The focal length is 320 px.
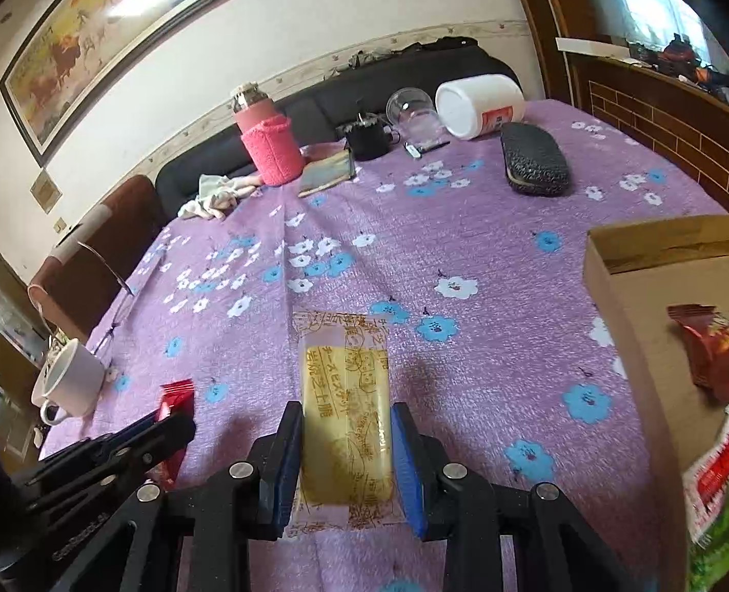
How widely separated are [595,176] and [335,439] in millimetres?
334

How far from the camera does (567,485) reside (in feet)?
0.333

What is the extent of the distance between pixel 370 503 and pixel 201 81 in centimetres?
184.8

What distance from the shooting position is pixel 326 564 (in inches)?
4.26

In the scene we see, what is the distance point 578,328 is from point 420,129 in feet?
1.244

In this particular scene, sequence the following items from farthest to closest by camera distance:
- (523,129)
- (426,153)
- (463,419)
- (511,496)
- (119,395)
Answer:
(426,153) > (523,129) > (119,395) > (463,419) > (511,496)

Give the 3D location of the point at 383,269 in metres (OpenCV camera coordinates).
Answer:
(0.014, -0.020, 0.239)

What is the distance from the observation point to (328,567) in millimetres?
107

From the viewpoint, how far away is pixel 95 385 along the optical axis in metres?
0.252

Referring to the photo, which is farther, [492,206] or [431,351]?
[492,206]

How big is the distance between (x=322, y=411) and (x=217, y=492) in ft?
0.177

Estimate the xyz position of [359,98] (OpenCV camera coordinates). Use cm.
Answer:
(-0.9, -87.6, 119.7)

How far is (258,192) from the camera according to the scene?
0.495m

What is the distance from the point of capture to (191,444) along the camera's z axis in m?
0.184

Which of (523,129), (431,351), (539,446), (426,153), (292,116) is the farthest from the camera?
(292,116)

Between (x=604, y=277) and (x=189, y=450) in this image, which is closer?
(x=604, y=277)

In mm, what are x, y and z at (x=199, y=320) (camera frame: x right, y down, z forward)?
(-167, 22, 288)

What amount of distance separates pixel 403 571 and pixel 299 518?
5.9 centimetres

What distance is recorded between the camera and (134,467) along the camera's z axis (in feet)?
0.328

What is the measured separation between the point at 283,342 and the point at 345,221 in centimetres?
15.0

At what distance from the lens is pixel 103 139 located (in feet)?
4.118

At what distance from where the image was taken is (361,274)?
24.0 centimetres
